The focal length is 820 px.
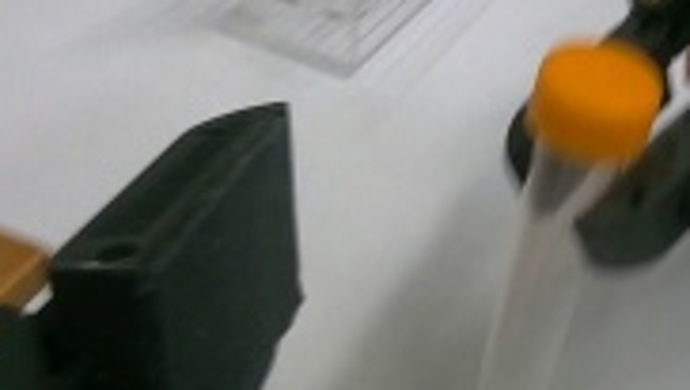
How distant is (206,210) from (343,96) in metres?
0.32

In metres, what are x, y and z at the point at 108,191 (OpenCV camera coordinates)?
(-0.090, -0.002, 0.346)

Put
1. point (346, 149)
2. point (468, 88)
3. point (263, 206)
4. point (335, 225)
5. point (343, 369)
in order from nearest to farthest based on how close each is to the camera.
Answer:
point (263, 206) < point (343, 369) < point (335, 225) < point (346, 149) < point (468, 88)

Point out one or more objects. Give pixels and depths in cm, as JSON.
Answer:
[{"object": "tube", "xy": [570, 187], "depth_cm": 13.7}]

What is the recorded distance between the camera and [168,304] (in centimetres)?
7.4

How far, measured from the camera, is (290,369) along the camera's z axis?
284 mm

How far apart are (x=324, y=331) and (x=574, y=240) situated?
6.36 inches

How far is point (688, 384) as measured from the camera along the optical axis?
0.28 meters

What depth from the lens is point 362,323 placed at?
0.30 meters

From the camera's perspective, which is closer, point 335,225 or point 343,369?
point 343,369

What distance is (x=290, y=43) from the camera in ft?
1.37

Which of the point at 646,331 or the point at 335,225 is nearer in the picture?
the point at 646,331

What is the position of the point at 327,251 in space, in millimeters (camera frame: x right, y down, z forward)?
(-5, 21, 322)

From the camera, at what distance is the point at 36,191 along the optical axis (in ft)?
1.13

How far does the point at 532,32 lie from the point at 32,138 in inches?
9.82

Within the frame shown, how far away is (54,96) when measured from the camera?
1.273ft

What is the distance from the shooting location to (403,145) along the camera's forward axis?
36.7cm

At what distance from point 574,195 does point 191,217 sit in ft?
0.26
